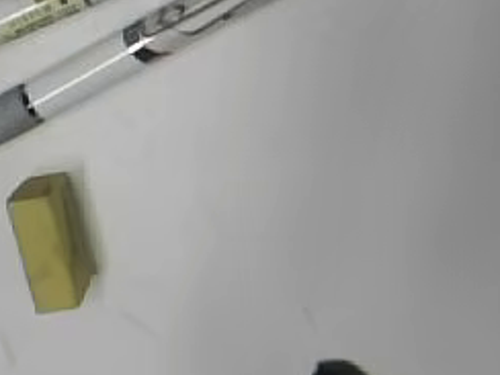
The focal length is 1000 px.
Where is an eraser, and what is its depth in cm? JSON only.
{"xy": [52, 244], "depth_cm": 25.6}
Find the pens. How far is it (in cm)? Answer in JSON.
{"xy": [56, 93], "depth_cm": 25.9}
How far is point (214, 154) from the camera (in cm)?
26.0
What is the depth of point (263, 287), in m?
0.270
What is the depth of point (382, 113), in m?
0.249
